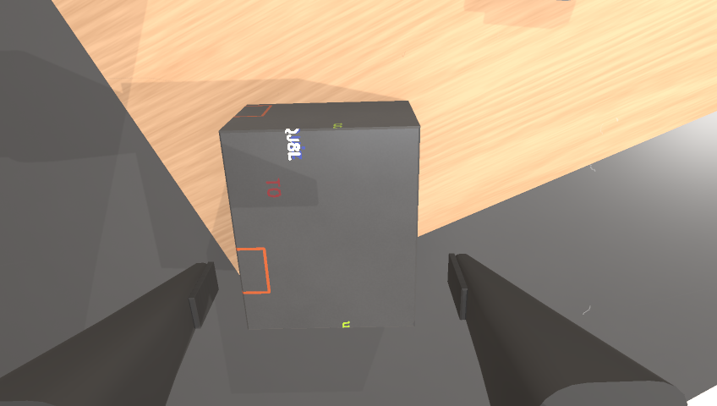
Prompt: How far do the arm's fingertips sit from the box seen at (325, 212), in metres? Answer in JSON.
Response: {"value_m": 0.048}

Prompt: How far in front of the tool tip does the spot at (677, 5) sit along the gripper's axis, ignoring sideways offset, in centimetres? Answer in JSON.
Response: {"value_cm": 9.9}

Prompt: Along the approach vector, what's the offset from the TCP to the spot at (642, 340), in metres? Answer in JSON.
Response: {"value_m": 0.098}

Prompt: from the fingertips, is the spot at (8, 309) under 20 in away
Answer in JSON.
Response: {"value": true}

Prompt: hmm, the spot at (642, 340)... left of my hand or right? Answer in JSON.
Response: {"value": "right"}

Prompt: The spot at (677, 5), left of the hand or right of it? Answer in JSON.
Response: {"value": "right"}

